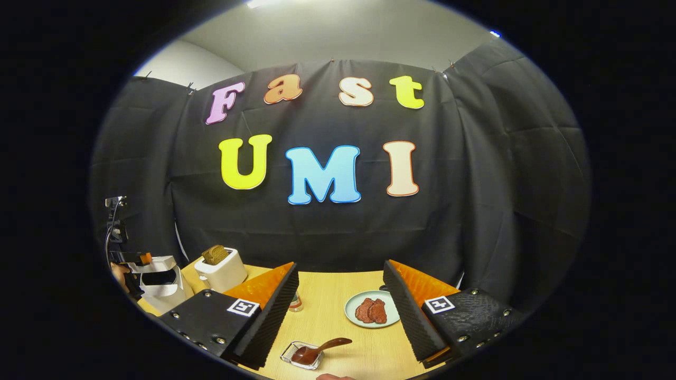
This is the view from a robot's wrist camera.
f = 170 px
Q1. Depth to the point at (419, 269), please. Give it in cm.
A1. 73.6 centimeters

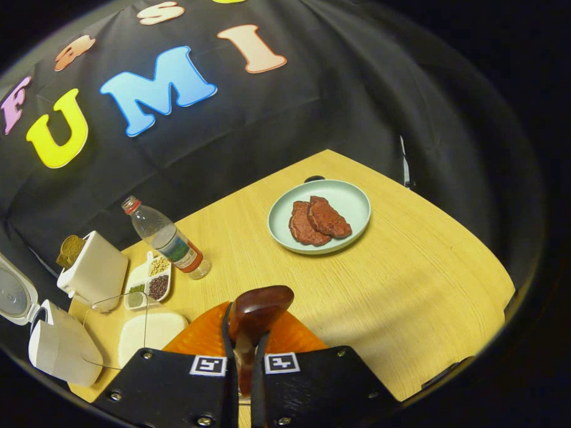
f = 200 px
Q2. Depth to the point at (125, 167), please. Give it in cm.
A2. 48.3 centimeters

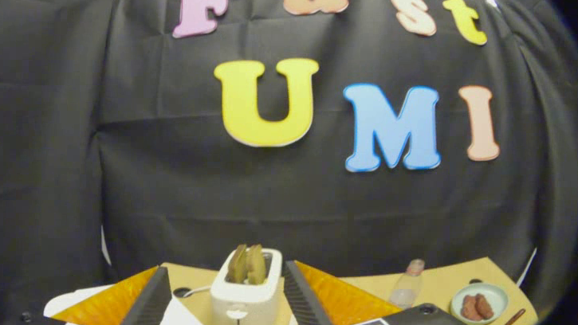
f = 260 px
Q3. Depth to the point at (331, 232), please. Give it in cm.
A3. 67.9 centimeters

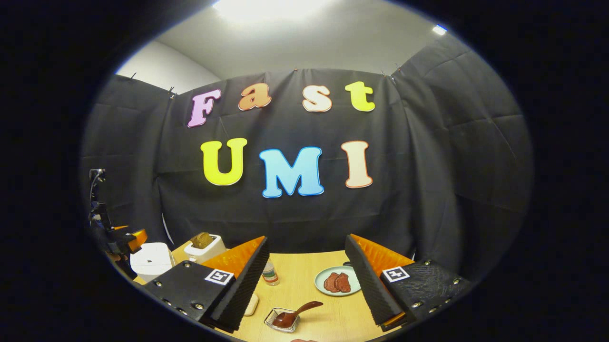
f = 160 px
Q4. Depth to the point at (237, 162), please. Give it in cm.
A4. 83.0 centimeters

